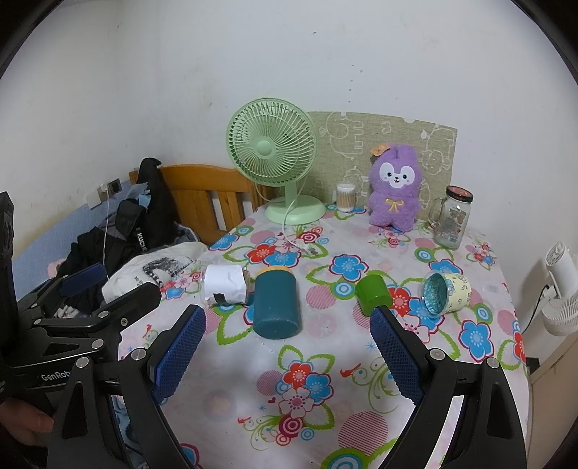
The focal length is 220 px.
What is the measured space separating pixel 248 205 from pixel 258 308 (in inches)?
23.48

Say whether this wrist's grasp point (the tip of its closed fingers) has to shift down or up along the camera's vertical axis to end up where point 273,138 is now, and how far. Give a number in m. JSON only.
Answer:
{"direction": "up", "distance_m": 0.268}

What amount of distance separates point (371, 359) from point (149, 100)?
124.4 cm

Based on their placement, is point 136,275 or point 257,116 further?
point 136,275

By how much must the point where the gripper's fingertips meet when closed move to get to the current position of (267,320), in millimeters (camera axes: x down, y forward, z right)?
(60, 153, -28)

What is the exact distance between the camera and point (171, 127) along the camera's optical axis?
0.778 metres

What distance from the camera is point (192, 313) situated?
0.100 meters

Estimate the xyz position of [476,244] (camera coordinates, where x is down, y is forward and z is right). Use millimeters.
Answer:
(-8, 446, 519)

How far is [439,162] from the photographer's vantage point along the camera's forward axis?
1.540 feet

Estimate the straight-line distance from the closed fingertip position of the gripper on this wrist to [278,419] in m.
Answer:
0.184

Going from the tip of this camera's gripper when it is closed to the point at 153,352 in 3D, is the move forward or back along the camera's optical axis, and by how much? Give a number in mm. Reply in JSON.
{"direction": "back", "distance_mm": 60}

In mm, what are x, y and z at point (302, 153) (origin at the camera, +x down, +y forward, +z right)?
(-204, 457, 33)

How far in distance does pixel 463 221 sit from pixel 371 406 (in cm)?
43.3

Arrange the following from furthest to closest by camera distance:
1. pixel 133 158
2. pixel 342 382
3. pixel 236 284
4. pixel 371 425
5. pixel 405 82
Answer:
pixel 133 158, pixel 405 82, pixel 236 284, pixel 342 382, pixel 371 425

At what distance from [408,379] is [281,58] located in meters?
0.737

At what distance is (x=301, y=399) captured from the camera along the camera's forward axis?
22.6 cm

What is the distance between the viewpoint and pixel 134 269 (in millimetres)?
562

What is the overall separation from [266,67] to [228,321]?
69.4 centimetres

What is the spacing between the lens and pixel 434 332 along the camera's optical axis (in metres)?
0.273

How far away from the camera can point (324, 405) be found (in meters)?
0.216

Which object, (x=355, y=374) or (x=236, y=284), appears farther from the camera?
(x=236, y=284)

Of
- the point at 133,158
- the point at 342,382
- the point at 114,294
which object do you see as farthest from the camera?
the point at 133,158

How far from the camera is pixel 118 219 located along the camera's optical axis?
0.861m

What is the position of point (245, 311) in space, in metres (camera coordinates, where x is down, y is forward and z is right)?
(0.108, 0.354, -0.071)

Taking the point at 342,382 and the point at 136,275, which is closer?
the point at 342,382

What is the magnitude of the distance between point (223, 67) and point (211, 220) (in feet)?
2.111

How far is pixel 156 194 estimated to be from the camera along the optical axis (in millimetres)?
835
